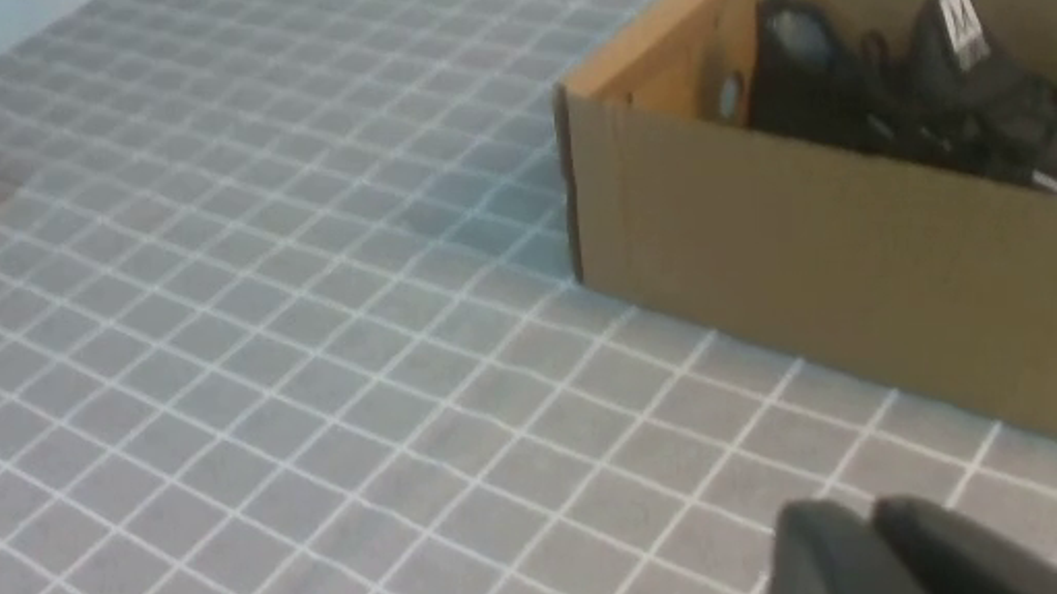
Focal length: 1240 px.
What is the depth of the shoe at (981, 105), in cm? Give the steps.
Actual size ~ 5.1 cm
Endpoints: (949, 135), (1022, 67)
Size in the image = sqrt((1022 - 949)**2 + (135 - 67)**2) = 100 px
Depth = focal length * actual size / size in the image = 1240 * 5.1 / 100 = 63.2 cm
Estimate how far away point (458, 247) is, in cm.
77.1
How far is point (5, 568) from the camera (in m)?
0.63
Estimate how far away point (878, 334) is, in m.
0.60
